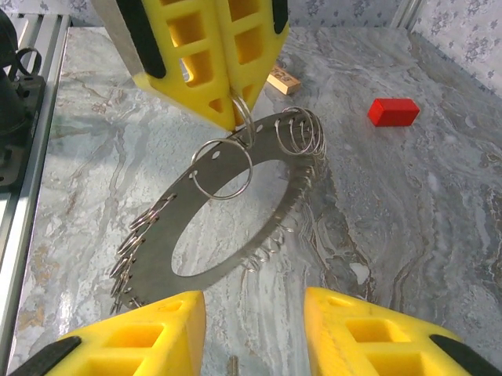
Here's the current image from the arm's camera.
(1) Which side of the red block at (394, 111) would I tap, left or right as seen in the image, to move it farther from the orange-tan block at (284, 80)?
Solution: left
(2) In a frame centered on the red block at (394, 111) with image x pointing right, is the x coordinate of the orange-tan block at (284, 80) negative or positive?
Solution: negative
